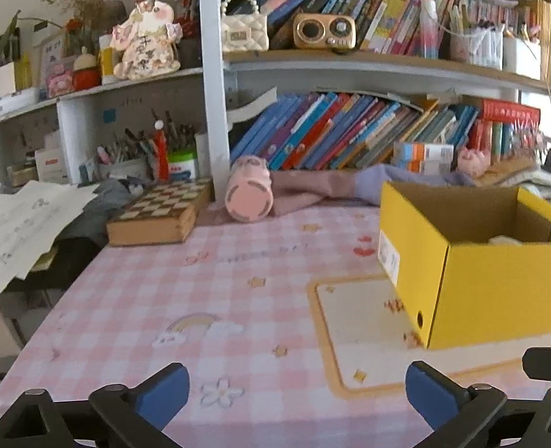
Query: How far would I have to move to get from the wooden chessboard box near column 158, row 216 to the surface at column 164, row 59 in a straight line, in cm? Just the number.
Result: 36.5
Query: Estimate the camera's range to the pink checked tablecloth near column 181, row 293. Answer in cm. Just the number.
Result: 46.7
Query: Give the depth of the wooden chessboard box near column 158, row 216 relative to the camera. Answer in cm. Just the number.
Result: 61.1
Query: i need the depth for the yellow cardboard box near column 513, row 297
Answer in cm. Just the number.
Result: 30.7
Query: From the camera's viewpoint, is the surface at column 530, row 235 closer in than the surface at column 420, row 51? True or false?
Result: true
Query: How far away from the viewer does the surface at column 164, row 59 sit, in cm? Just the number.
Result: 71.6
Query: What depth would a depth sensor at the camera report for the surface at column 479, row 380, in cm? Just the number.
Result: 28.4
Query: How far into the scene is the surface at column 223, row 310, counting from the camera, in cm? Just the number.
Result: 42.5
